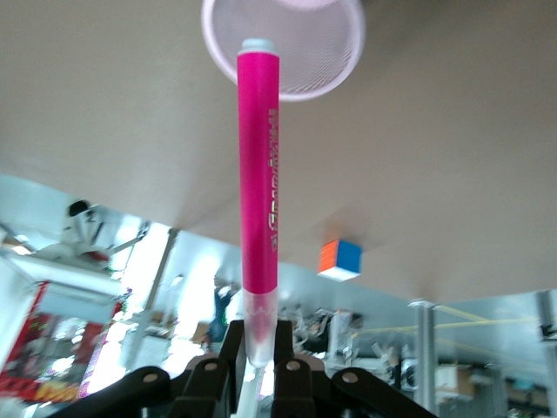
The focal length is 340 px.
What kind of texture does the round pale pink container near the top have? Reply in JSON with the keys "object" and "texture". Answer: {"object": "round pale pink container", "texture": "mesh"}
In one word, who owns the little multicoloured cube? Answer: Unknown
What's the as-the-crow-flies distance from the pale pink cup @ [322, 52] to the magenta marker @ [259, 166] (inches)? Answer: 5.9 in.
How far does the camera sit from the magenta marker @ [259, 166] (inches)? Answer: 4.5 in.
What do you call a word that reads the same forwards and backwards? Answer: It is called a palindrome.
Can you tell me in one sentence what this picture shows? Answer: A black gripper holds a bright pink marker upright in front of a pale surface, with a small colourful cube and a round pink mesh container nearby and a cluttered room behind.
